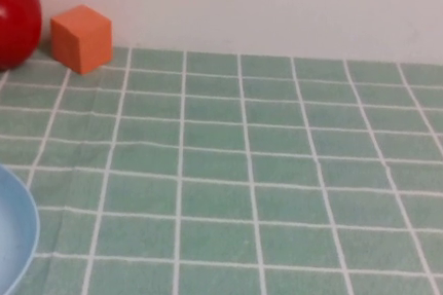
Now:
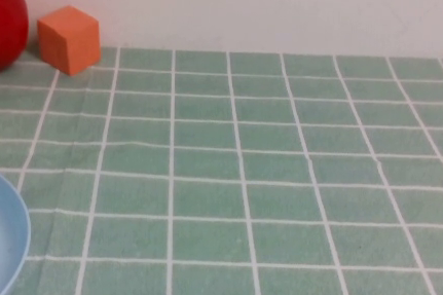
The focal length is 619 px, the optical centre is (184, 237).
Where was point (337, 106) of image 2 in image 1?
[347, 110]
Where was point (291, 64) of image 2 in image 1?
[301, 67]
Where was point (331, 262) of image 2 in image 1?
[338, 265]
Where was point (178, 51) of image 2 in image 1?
[189, 53]
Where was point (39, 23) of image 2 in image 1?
[52, 21]
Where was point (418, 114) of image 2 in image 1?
[428, 120]
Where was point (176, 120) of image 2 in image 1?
[186, 121]
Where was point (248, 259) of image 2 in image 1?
[254, 260]
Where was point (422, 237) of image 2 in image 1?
[430, 243]
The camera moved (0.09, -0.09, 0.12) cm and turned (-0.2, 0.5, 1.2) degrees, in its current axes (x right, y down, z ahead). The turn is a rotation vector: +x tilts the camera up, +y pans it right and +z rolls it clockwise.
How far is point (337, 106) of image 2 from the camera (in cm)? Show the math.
Same point in image 1: (347, 110)
Lens distortion: small
With the camera's turn undone = (347, 110) rotated by (0.2, -0.5, -1.2) degrees = (339, 105)
Shift in x = 339 - 337 = 2 px, too small to triangulate
Depth by eye ≈ 52.5 cm
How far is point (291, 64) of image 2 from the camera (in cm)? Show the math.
Same point in image 1: (301, 67)
Lens distortion: small
With the camera's turn undone = (301, 67) rotated by (0.2, -0.5, -1.2) degrees = (292, 63)
Shift in x = 292 - 291 = 1 px, too small to triangulate
Depth by eye ≈ 58.4 cm
